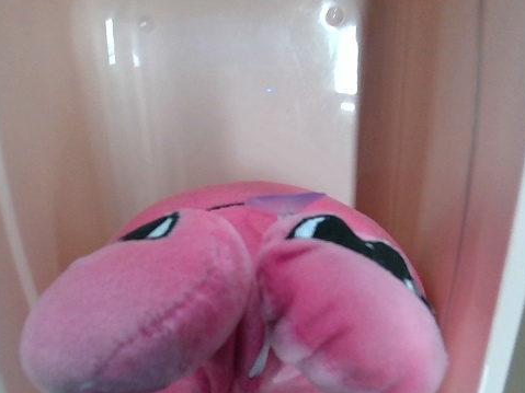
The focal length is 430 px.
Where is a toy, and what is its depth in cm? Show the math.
Location: (239, 295)
Edges: (30, 316), (433, 316)
Span in pixels = 433 − 30 = 403 px
Physical span ≈ 10.8 cm
Distance = focal length × physical span / span in pixels = 430 × 10.8 / 403 = 11.5 cm
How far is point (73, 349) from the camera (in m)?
0.102
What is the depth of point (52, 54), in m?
0.230
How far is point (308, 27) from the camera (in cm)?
25.4
